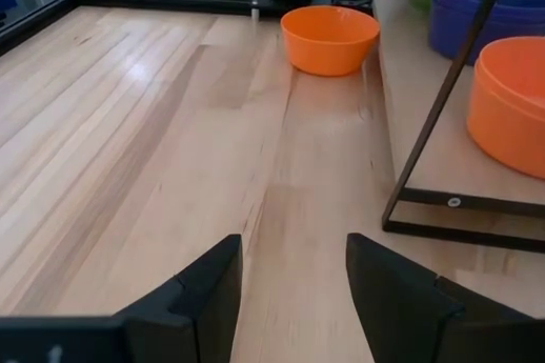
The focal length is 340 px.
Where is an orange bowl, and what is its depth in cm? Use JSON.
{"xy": [329, 32], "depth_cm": 45.3}
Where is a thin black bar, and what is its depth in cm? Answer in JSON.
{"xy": [500, 241], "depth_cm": 24.9}
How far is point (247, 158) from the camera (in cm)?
30.9
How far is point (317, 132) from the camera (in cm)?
33.6
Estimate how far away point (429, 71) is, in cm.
33.5
